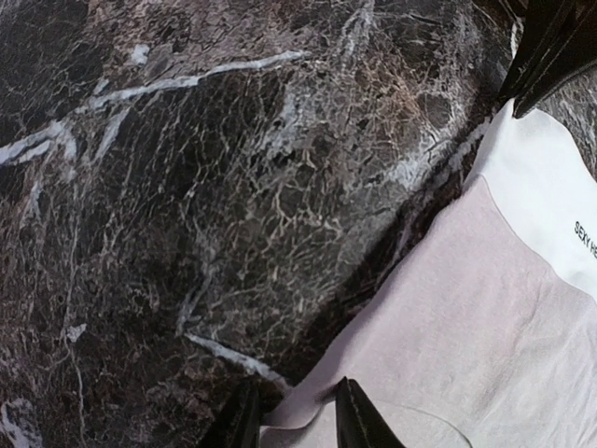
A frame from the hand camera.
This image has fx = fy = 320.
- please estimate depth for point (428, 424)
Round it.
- Roughly 11 centimeters.
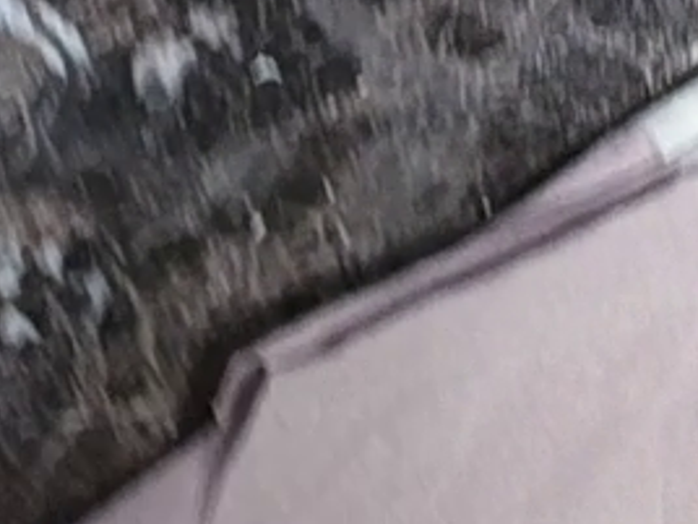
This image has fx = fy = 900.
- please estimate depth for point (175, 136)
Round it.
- Roughly 18 centimeters.
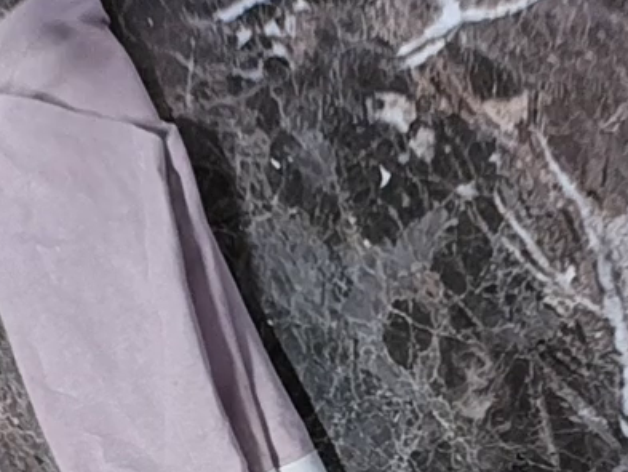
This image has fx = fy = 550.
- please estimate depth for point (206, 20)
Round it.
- Roughly 20 centimeters.
